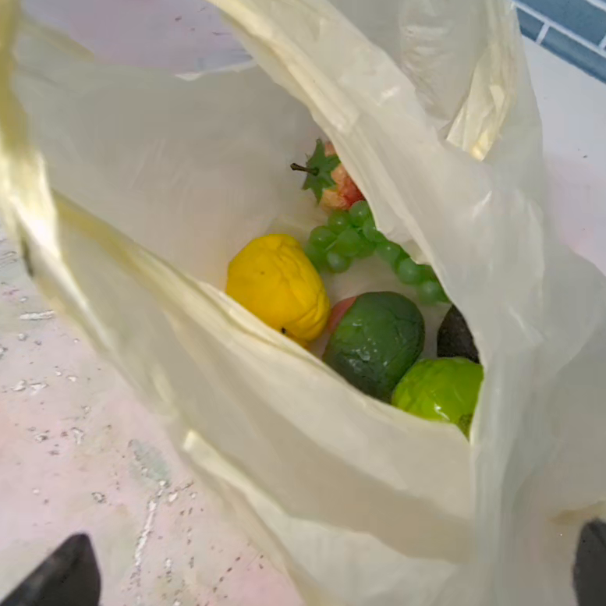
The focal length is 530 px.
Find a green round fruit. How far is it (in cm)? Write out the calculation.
Pixel: (373, 351)
Edge pixels: (343, 316), (412, 363)
Span in pixels = √((412 − 343)² + (363 − 316)²) = 83 px
Real span ≈ 5.1 cm
Depth = focal length × real span ÷ span in pixels = 530 × 5.1 ÷ 83 = 32.6 cm
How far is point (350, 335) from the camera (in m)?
0.332
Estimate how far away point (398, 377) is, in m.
0.329
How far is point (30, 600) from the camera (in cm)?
7.5
